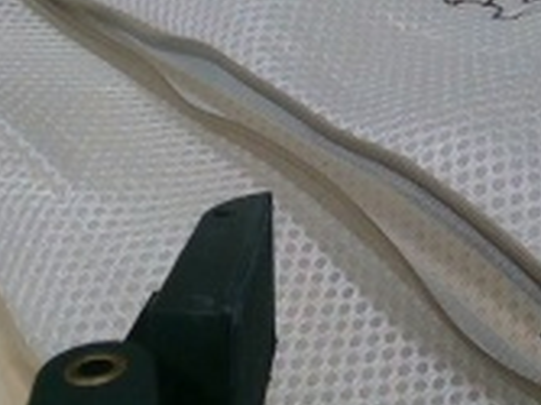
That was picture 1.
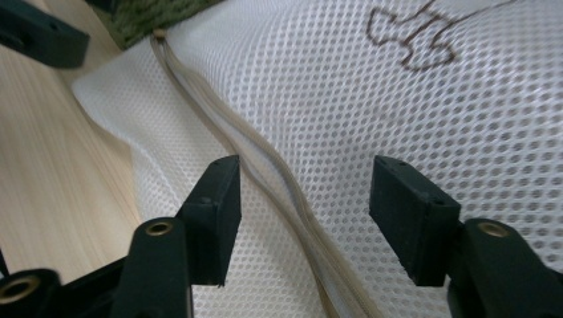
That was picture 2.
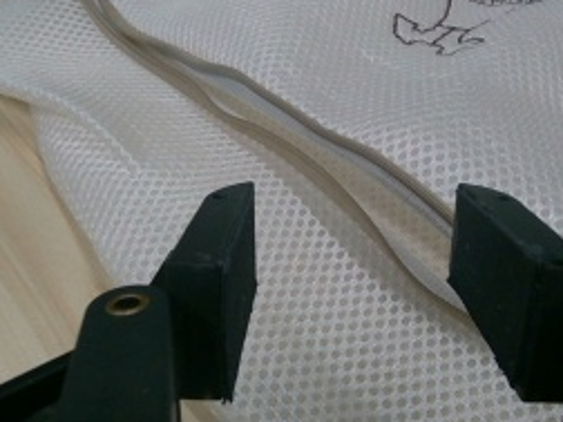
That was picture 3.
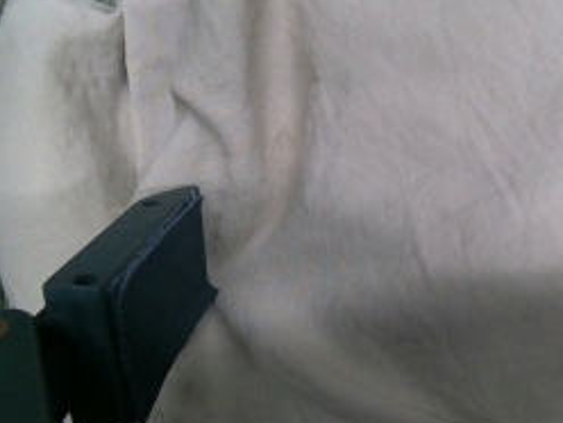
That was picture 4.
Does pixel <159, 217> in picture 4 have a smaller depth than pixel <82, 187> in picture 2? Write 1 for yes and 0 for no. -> 1
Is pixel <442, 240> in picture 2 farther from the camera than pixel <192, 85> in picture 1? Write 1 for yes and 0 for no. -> 0
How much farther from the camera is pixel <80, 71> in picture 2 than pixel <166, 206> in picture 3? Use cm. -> 6.9 centimeters.
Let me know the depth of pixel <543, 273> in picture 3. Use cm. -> 6.8 centimeters.
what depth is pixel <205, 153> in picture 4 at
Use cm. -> 10.2 centimeters.
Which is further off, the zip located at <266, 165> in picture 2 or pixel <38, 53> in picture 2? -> The zip located at <266, 165> in picture 2.
